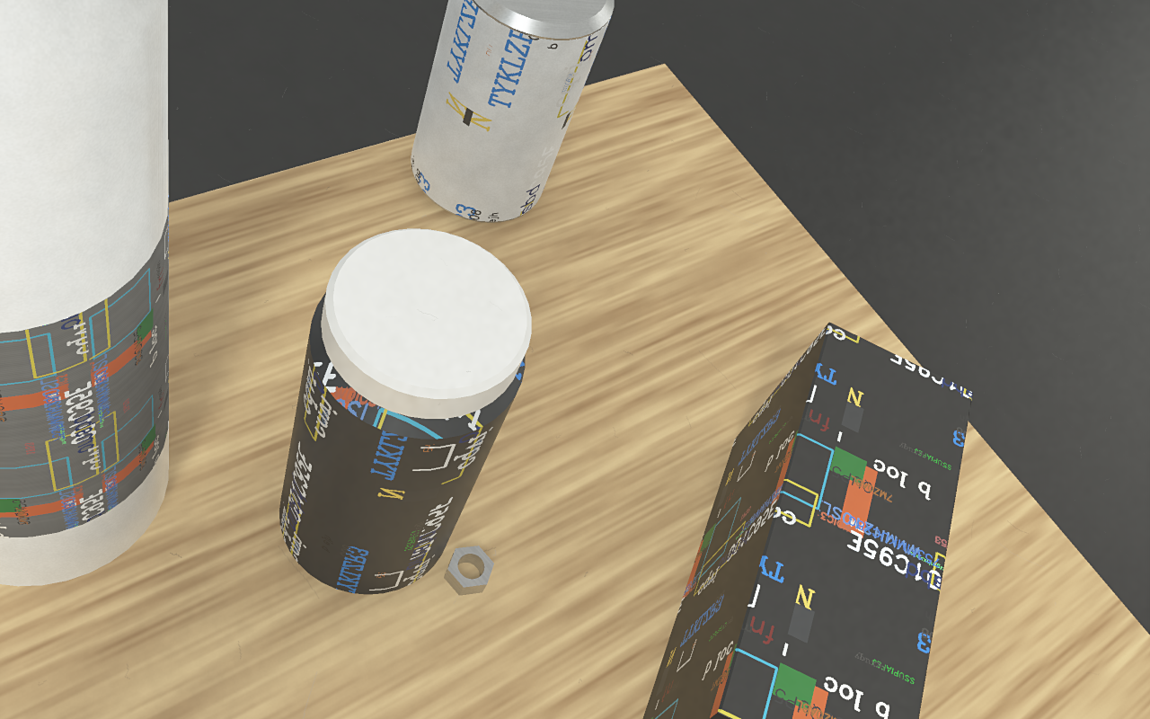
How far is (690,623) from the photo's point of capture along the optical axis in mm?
426

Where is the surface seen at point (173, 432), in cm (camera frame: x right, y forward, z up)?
(-15.5, 43.9, -2.8)

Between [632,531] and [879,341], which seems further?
[879,341]

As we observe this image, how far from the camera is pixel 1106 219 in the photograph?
7.330 ft

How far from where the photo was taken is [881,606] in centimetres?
37.4

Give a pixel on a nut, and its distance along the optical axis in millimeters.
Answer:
(474, 559), 440 millimeters

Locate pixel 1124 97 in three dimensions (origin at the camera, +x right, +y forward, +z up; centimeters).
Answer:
(121.0, 250.0, 57.7)

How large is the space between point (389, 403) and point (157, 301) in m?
0.071

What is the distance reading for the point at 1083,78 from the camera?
98.20 inches

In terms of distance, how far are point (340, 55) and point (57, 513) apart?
1.638 m

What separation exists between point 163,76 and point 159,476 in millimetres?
185

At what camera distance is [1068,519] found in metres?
1.776

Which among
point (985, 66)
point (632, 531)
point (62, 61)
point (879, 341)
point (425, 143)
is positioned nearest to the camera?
point (62, 61)

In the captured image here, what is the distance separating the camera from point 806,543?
379 mm

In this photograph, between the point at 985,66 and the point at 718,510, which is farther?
the point at 985,66

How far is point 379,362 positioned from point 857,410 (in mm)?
191

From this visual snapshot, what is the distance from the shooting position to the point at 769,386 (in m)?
0.537

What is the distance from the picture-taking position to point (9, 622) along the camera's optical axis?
0.384 m
